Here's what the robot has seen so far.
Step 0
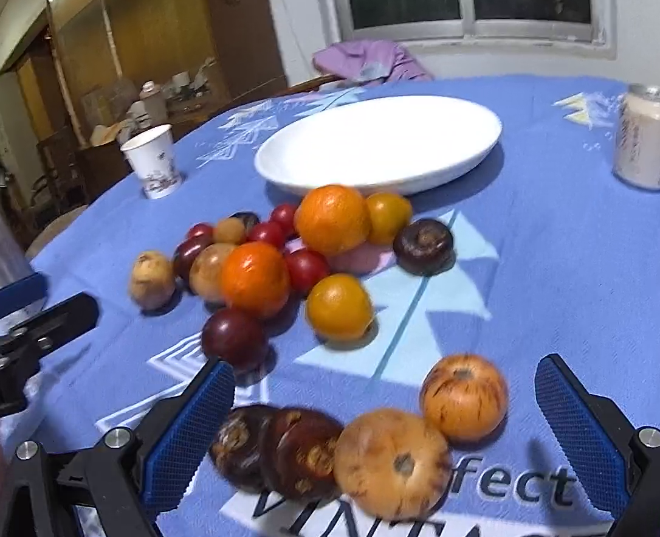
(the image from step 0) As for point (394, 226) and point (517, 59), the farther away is point (517, 59).
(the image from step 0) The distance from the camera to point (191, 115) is 124.6 cm.
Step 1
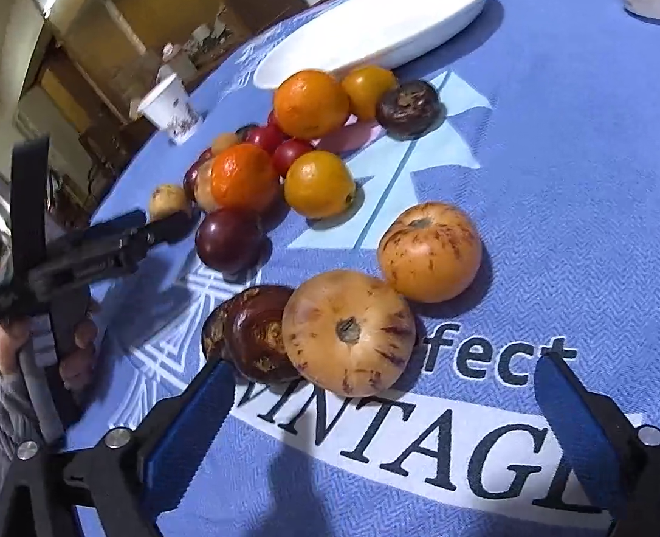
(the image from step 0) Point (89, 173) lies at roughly 161.3 cm from the camera.
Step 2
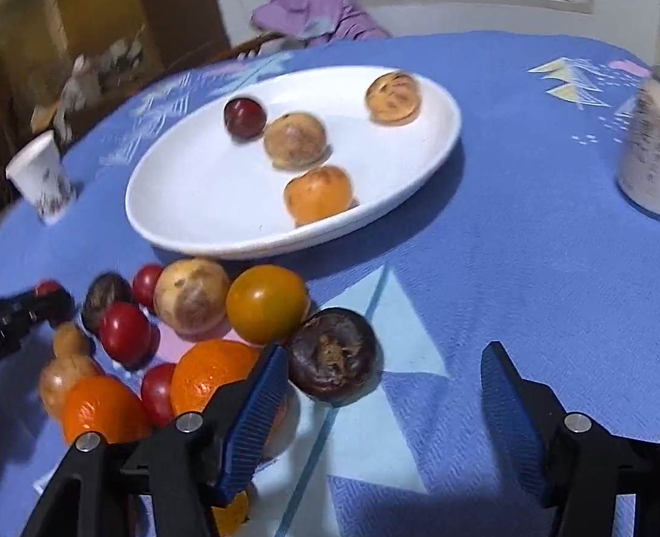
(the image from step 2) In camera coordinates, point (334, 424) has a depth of 14.8 cm.
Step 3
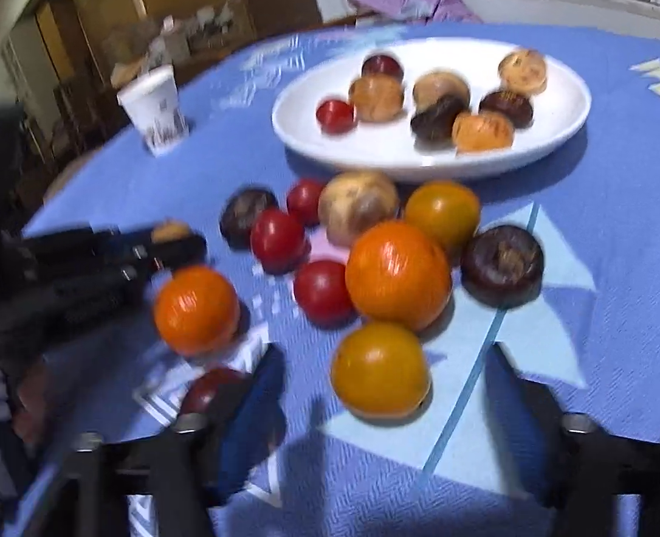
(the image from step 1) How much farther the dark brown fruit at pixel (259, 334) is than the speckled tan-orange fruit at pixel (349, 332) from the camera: 2.1 cm.
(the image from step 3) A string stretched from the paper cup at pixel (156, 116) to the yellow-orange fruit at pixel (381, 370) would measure 37.6 cm.
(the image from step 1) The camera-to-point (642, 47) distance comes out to 15.2 cm.
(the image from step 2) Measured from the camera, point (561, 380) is 13.4 cm away.
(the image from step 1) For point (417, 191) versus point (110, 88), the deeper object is point (110, 88).
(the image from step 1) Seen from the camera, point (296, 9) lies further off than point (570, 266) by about 120.3 cm.
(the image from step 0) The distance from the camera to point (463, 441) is 14.7 cm.
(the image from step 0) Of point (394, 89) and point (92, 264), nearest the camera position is point (92, 264).
